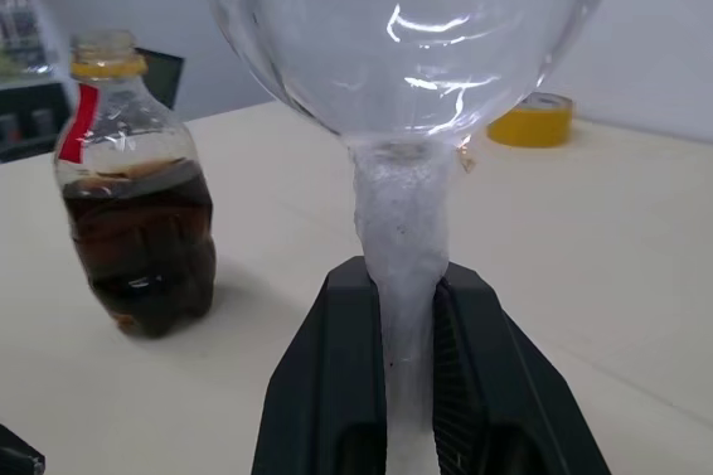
Would a 10 cm slot accommodate the dark drink widthwise? Answer yes or no.
Yes.
What's the biggest dimension of the dark drink?
16.6 cm.
